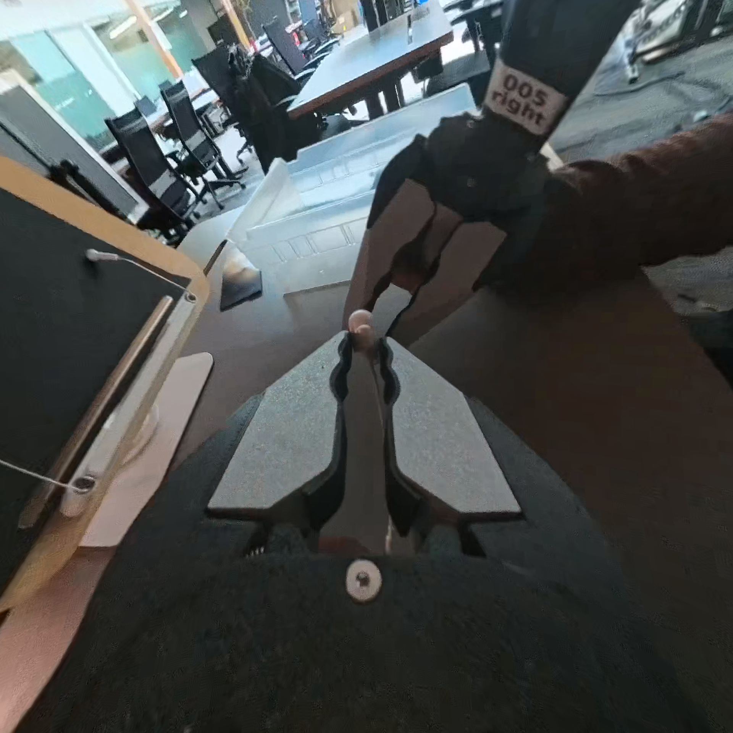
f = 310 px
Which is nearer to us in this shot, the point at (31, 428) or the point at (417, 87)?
the point at (31, 428)

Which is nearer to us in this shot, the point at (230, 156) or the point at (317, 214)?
the point at (317, 214)

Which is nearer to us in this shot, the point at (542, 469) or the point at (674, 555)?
the point at (542, 469)

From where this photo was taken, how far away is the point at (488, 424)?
86 millimeters

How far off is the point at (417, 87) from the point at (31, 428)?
4241 millimeters

